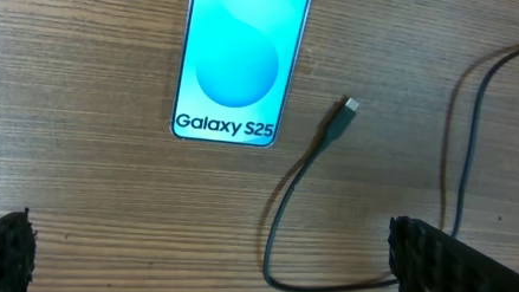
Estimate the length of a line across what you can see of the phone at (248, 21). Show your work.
Real span ≈ 6.9 cm
Edges: (189, 10), (301, 32)
Span in the image = sqrt((301 - 189)^2 + (32 - 10)^2) = 114 px
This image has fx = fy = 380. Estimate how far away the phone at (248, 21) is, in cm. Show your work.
Distance = focal length * real span / span in the image = 380 * 6.9 / 114 = 23.0 cm
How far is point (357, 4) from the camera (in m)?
0.244
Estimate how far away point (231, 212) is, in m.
0.279
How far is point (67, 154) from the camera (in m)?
0.243
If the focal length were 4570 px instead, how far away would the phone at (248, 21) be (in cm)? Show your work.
Distance = focal length * real span / span in the image = 4570 * 6.9 / 114 = 276.6 cm
